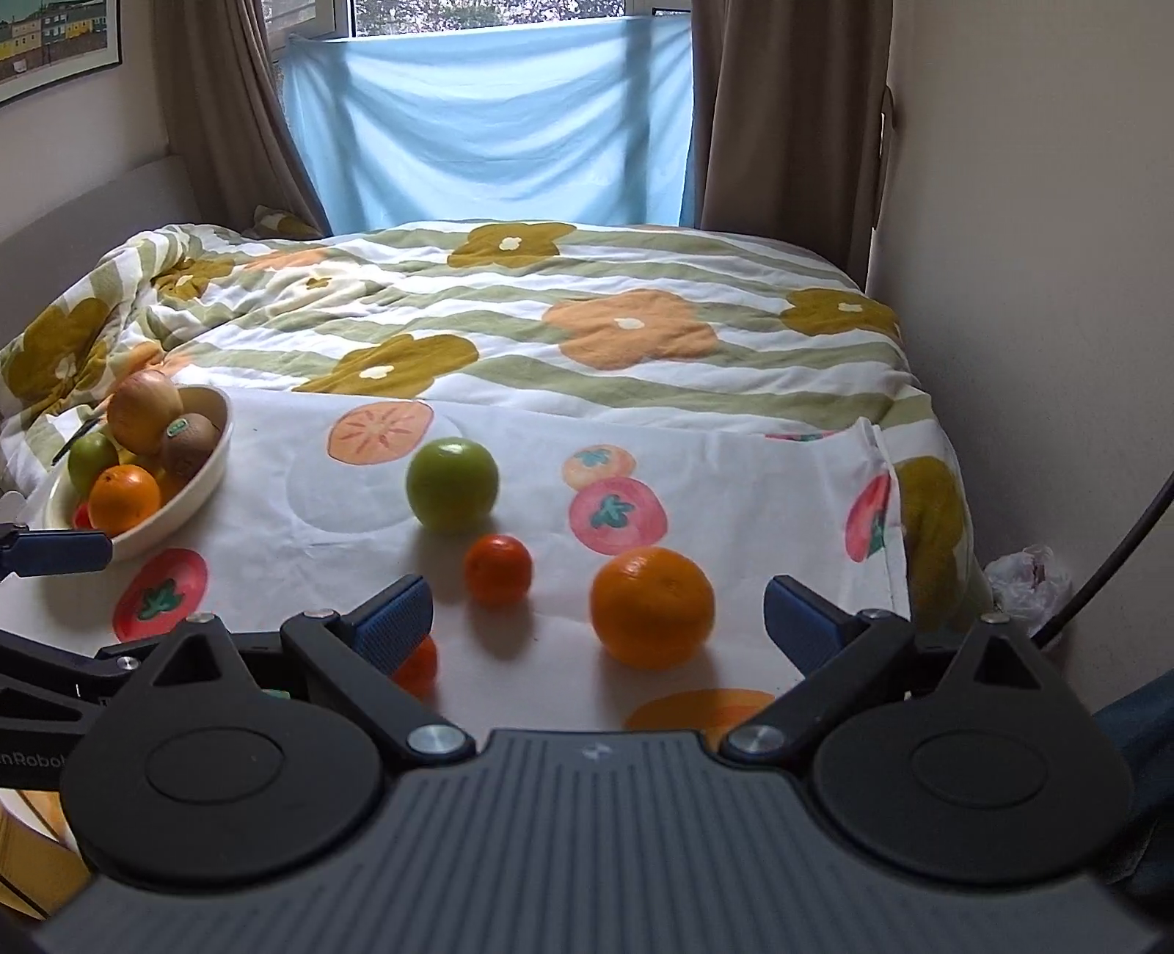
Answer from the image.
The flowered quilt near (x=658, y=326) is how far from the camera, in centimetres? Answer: Close to 87.8cm.
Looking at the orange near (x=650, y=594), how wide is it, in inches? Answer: 2.2in wide.
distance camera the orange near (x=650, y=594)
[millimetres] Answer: I'd say 230mm.
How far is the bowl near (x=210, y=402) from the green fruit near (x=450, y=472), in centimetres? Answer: Best guess: 26.1cm.
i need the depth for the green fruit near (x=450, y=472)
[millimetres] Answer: That's 289mm.
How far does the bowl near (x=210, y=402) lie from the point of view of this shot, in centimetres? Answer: I'd estimate 37.3cm.
